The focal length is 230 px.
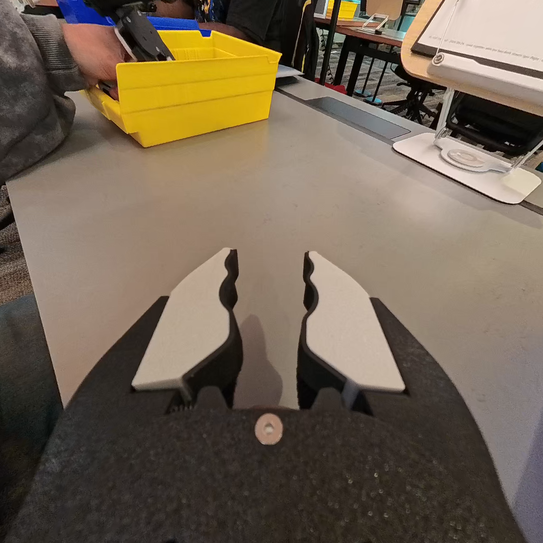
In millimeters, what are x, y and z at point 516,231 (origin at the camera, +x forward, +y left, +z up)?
(310, -334, 55)

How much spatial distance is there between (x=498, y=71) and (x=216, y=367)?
0.455 m

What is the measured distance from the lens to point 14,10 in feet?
0.834

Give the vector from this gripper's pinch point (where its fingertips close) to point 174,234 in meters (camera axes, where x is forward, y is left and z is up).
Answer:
(0.107, 0.105, 0.030)

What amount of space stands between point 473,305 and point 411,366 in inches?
8.88

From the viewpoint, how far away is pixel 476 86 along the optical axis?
30.2cm

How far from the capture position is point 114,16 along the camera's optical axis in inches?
11.63

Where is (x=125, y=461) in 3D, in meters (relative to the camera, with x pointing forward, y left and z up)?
(0.044, 0.028, -0.037)

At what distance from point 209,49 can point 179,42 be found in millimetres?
67

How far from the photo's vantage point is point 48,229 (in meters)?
0.236

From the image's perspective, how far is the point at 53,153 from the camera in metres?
0.325

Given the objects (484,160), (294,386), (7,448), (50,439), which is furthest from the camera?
(484,160)

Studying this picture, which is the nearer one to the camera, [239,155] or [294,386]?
[294,386]

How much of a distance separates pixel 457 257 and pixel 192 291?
30.6 cm

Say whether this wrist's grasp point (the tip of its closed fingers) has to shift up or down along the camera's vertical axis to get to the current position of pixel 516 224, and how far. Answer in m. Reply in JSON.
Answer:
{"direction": "up", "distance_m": 0.054}

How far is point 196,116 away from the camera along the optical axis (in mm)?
376

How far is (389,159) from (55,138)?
52.5 cm

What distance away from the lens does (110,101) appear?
0.328m

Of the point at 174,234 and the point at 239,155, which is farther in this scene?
the point at 239,155

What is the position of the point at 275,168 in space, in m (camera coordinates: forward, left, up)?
(0.358, -0.006, 0.162)

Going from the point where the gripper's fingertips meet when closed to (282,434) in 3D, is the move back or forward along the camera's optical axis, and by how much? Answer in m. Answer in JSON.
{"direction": "back", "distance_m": 0.094}

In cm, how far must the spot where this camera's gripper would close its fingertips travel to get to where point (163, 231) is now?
16.2

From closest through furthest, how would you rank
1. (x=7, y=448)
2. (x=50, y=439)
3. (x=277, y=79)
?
(x=50, y=439) < (x=7, y=448) < (x=277, y=79)

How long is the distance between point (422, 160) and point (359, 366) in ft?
1.596

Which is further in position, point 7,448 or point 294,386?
point 7,448

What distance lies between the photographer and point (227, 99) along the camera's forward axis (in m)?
0.391

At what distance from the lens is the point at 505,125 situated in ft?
4.058
